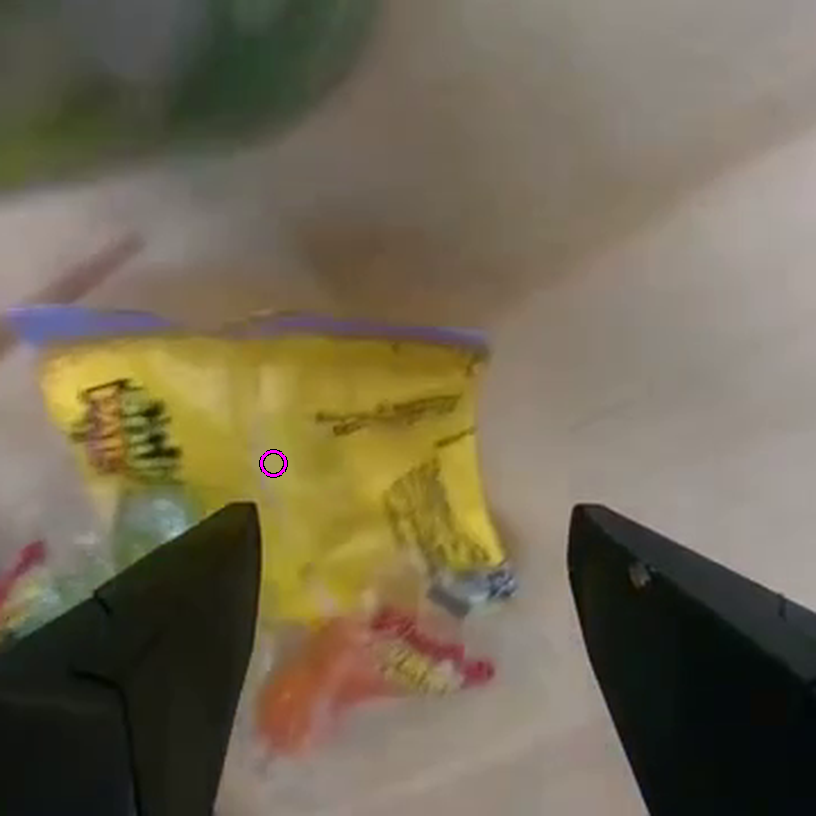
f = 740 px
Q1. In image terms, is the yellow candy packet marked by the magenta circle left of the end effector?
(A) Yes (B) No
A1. (A)

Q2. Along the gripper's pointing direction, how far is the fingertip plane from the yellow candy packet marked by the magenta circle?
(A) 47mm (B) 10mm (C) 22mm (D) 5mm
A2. (C)

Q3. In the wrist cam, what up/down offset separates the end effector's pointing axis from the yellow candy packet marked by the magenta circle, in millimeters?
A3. up: 3mm

